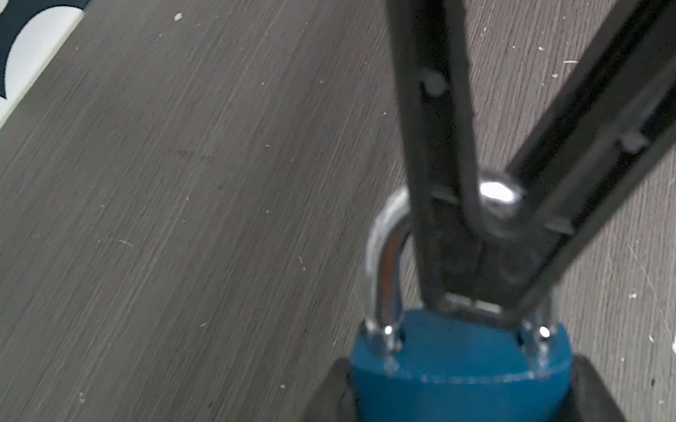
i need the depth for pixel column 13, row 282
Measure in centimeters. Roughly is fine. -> 40
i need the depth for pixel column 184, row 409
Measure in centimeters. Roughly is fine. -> 31
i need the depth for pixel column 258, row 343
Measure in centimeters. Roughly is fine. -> 30
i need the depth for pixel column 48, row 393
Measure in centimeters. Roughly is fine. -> 35
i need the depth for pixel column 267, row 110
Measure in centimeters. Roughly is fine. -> 36
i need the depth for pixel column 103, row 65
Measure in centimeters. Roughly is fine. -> 45
